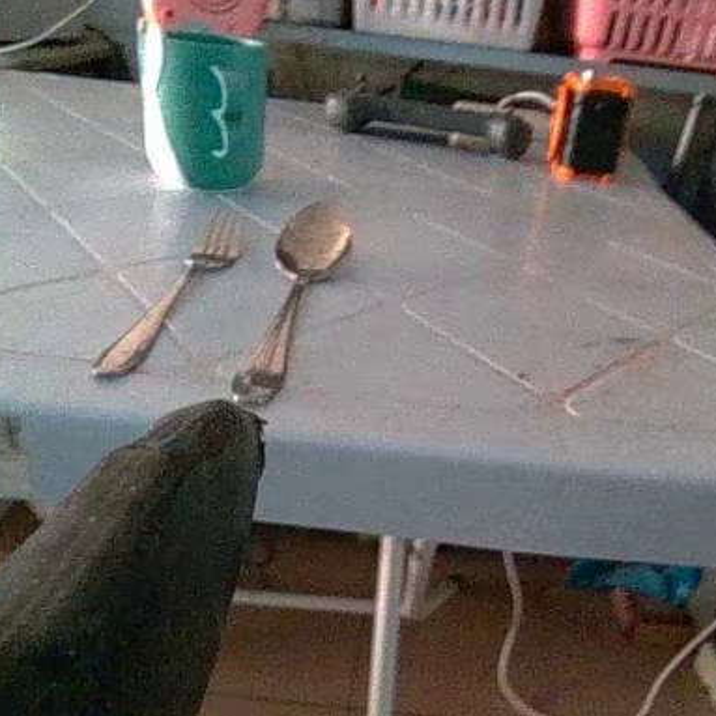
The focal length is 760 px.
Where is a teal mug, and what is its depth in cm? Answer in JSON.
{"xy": [202, 83], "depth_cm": 47.0}
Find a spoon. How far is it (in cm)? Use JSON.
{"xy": [315, 238], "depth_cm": 41.1}
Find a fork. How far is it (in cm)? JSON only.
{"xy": [219, 247], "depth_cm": 42.1}
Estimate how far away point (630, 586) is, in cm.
121.8
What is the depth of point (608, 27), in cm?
89.0
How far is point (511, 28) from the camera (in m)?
0.892
